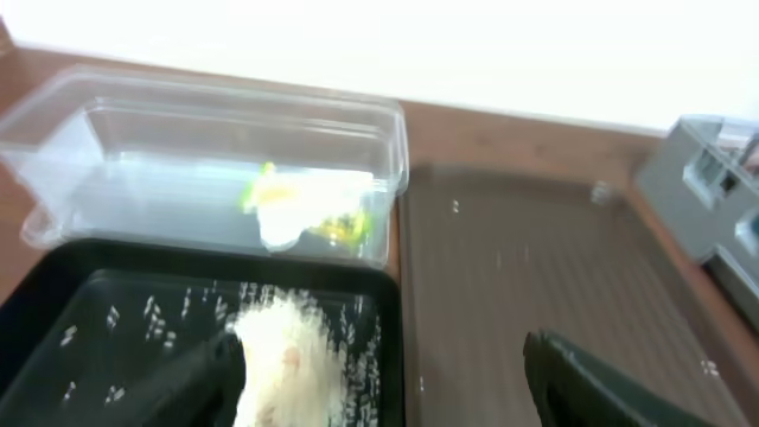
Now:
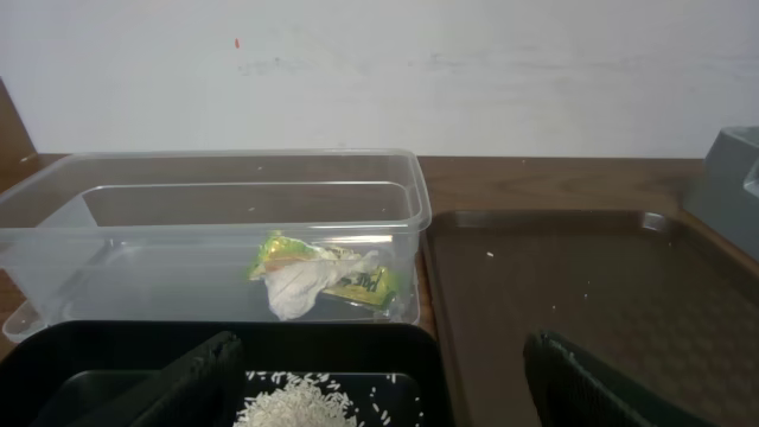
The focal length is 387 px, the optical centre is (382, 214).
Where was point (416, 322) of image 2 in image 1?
[384, 260]
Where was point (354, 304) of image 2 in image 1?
[332, 243]
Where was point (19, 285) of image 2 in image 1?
[37, 197]
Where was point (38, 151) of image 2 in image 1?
[16, 44]
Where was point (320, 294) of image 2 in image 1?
[304, 233]
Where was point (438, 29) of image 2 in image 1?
out of view
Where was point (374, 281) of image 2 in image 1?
[351, 225]
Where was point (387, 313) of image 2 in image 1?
[360, 253]
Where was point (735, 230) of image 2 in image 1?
[665, 209]
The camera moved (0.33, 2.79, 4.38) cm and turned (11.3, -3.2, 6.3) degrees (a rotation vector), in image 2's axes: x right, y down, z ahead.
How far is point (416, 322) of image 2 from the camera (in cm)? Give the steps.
In image 1: (384, 260)
Lens distortion: small
Without the rotation = (384, 260) rotated by (-11.3, 3.2, -6.3) degrees = (416, 339)
Disparity in y = 339 - 322 = 17 px
Pixels from centre = 339 - 214 = 125 px
Depth = (focal length * move down - pixels from centre * move ahead) / disparity = (387 * 2.79 - 125 * 4.38) / 17 = (1079.73 - 547.5) / 17 = 532.23 / 17 = 31.3 cm
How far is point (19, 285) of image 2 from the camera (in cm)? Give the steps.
In image 1: (37, 197)
Lens distortion: small
Without the rotation = (37, 197) rotated by (-11.3, 3.2, -6.3) degrees = (72, 309)
Disparity in x = 72 - 19 = 53 px
Pixels from centre = 72 - 382 = -310 px
Depth = (focal length * move right - pixels from centre * move ahead) / disparity = (387 * 0.33 - (-310) * 4.38) / 53 = (127.71 - (-1357.8)) / 53 = 1485.51 / 53 = 28.0 cm
